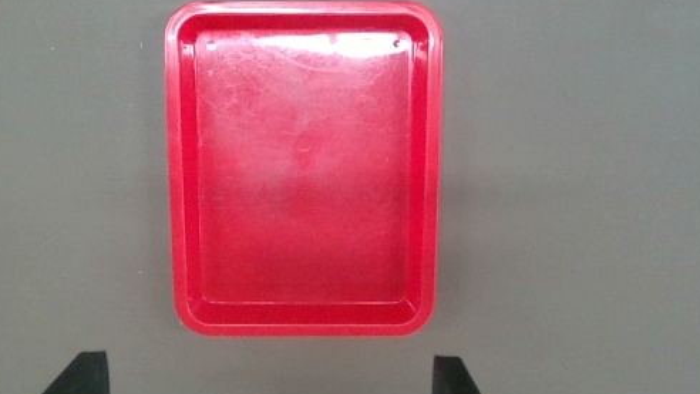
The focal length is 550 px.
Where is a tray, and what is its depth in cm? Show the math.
Location: (303, 104)
Endpoints: (303, 2), (303, 334)
Size in pixels = 334 − 2 = 332 px
Real size ≈ 33.1 cm
Depth = focal length × real size ÷ size in pixels = 550 × 33.1 ÷ 332 = 54.8 cm
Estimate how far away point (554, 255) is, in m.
0.581
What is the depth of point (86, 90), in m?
0.559
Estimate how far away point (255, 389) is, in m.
0.604
